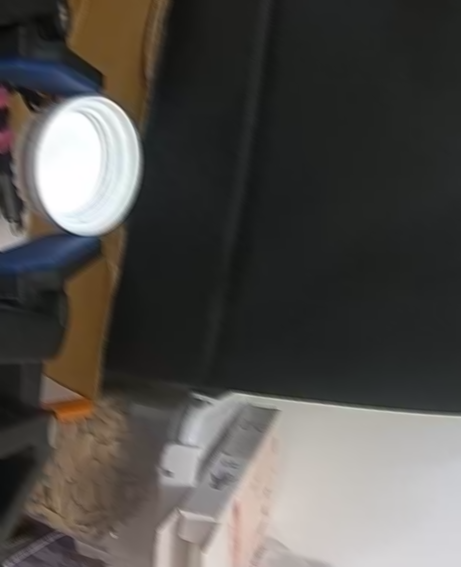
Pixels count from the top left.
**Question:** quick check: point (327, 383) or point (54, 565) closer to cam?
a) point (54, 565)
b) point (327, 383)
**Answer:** b)

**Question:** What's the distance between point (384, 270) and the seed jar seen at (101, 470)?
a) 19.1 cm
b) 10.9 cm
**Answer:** a)

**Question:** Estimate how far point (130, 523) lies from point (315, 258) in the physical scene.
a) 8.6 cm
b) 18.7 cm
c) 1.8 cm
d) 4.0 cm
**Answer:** b)

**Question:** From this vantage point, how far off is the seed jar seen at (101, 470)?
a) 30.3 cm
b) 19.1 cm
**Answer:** a)

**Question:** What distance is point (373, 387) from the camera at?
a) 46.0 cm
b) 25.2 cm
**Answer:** b)

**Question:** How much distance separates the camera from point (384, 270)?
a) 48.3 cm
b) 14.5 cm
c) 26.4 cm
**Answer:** c)

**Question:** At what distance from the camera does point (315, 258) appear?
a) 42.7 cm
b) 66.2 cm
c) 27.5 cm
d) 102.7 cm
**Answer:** c)

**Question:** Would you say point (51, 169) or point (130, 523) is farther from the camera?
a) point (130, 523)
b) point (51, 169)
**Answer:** a)

